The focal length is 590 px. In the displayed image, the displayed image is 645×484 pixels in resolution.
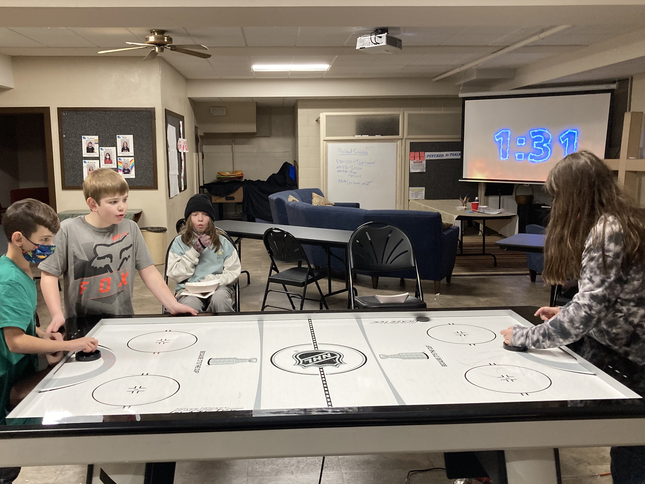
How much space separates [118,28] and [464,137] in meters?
5.52

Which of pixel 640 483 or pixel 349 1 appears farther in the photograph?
pixel 349 1

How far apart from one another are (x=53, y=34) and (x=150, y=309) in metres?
2.84

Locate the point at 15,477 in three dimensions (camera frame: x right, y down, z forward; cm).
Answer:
(-105, 81, 194)

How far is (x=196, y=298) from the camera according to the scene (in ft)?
11.5

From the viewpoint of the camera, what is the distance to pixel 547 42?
6.42m

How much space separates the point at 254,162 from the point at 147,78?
4.81m

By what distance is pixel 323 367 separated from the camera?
1.82m

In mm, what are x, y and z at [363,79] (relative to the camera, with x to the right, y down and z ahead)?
(643, -2543, 9354)

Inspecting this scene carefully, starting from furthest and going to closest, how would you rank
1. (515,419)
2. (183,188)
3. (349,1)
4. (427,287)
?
(183,188), (427,287), (349,1), (515,419)

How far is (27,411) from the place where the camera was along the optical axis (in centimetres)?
147

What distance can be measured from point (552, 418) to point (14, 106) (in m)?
7.19

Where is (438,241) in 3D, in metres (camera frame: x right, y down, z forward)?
(1.09, 0.00, 5.57)

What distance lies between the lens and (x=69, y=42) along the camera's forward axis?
19.8ft

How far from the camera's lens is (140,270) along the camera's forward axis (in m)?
2.57

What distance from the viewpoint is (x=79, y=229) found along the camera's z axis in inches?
96.1

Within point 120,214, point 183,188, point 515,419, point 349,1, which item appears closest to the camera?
point 515,419

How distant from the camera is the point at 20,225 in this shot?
1851 mm

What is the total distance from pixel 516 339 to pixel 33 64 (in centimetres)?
678

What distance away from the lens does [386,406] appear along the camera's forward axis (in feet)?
4.90

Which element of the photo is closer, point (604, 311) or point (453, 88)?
point (604, 311)

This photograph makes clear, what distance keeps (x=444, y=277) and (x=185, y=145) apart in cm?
431

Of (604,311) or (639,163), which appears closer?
(604,311)
